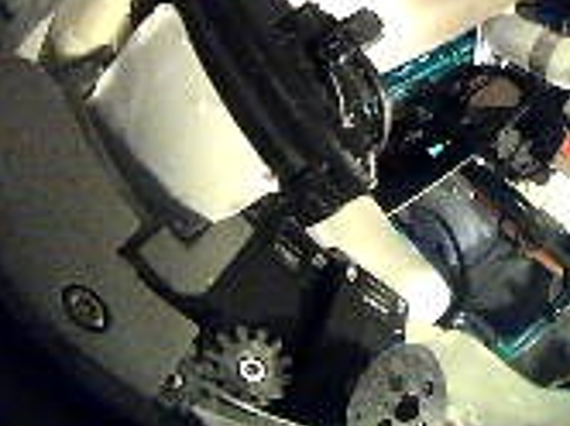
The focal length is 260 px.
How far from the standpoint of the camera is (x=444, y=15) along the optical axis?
0.204 metres

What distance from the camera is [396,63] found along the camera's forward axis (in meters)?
0.254

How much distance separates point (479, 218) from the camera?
706 mm

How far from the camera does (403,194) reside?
448 millimetres

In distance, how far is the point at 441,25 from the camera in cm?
21.7

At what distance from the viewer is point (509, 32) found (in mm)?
278

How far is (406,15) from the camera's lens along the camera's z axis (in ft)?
0.646
